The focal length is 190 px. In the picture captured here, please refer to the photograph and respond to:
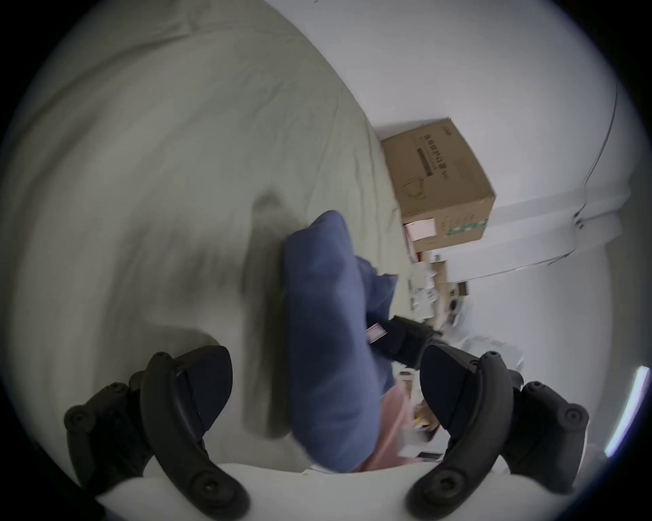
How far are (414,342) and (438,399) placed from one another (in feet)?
0.494

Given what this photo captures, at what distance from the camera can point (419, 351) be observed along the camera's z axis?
0.194 metres

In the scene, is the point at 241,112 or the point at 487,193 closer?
the point at 241,112

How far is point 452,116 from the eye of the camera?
2.487ft

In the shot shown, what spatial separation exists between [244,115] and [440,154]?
3.365 feet

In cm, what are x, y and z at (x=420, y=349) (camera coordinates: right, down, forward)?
(11.0, 10.3, 19.4)

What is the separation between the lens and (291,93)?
0.647 ft

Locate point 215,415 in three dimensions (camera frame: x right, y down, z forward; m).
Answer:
(-0.051, 0.071, 0.060)

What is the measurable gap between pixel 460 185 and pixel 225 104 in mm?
941

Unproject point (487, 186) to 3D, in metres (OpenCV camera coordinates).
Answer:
(0.708, -0.331, 0.614)

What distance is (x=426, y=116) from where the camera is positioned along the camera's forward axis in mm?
827

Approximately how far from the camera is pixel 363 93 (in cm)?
73.5

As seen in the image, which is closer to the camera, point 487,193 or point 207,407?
point 207,407

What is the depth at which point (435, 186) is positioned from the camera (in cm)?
78.9

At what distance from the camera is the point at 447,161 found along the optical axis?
0.757 metres

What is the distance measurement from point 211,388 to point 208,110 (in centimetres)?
18.3

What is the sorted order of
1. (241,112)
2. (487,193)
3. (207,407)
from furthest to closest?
(487,193) > (241,112) > (207,407)

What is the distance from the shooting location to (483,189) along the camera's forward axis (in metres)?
0.625

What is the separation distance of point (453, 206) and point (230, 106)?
890mm

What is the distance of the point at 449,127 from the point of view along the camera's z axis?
2.499 ft

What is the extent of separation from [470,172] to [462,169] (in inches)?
1.80

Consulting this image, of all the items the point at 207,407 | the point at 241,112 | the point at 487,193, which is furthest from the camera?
the point at 487,193
